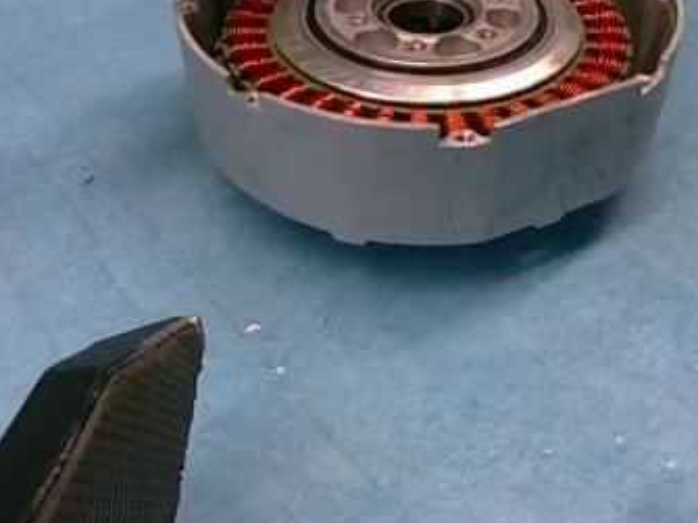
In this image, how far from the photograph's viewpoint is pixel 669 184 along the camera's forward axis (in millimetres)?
159

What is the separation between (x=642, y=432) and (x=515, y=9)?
0.081 metres

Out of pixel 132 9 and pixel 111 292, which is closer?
pixel 111 292

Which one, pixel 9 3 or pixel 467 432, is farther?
pixel 9 3

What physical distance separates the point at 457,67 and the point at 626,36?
3.6cm

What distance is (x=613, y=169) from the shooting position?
135 millimetres

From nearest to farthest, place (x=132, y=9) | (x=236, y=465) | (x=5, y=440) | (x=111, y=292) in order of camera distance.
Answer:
1. (x=5, y=440)
2. (x=236, y=465)
3. (x=111, y=292)
4. (x=132, y=9)

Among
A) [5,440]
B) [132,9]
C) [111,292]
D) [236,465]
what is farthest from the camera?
[132,9]

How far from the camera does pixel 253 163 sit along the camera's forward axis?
134 millimetres

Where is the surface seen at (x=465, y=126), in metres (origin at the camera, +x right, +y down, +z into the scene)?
(0.019, -0.022, 0.131)

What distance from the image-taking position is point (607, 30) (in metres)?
0.150

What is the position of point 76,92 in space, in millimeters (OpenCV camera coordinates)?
(-60, -37, 183)

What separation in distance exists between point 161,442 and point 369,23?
0.087 metres

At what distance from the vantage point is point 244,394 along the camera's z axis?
12.5 centimetres

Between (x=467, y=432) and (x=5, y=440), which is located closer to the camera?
(x=5, y=440)

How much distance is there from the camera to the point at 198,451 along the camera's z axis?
0.387ft

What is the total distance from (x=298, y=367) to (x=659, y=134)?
96 mm

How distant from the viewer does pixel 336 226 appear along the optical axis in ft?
0.436

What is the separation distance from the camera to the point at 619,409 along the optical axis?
4.81 inches

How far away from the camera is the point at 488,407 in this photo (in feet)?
0.403

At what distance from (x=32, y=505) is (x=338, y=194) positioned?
0.235 ft

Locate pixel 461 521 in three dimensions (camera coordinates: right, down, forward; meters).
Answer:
(0.015, 0.035, 0.110)

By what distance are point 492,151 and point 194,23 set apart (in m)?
0.064
